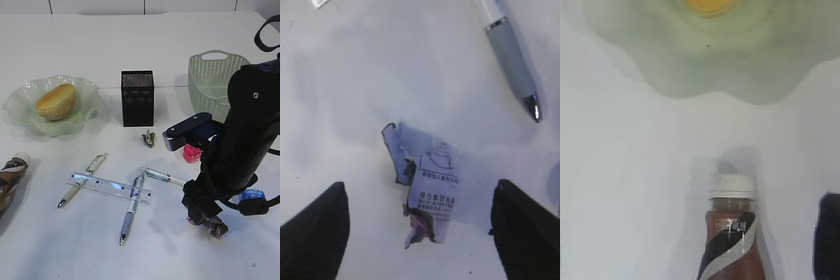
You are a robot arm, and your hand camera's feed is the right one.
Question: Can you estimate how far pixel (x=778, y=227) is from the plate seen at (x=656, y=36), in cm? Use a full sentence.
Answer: The estimated distance from pixel (x=778, y=227) to the plate seen at (x=656, y=36) is 17.4 centimeters.

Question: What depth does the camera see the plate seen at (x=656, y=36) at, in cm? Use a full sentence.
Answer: The z-distance from the camera to the plate seen at (x=656, y=36) is 40.5 centimeters.

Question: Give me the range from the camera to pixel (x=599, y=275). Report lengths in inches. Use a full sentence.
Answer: In this image, the depth of pixel (x=599, y=275) is roughly 16.3 inches.

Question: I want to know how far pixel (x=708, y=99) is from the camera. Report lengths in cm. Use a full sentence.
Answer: The z-distance from the camera to pixel (x=708, y=99) is 42.2 centimeters.

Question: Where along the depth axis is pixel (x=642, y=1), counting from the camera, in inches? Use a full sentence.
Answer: Pixel (x=642, y=1) is at a depth of 16.5 inches.

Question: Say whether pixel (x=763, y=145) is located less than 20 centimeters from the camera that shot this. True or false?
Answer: false

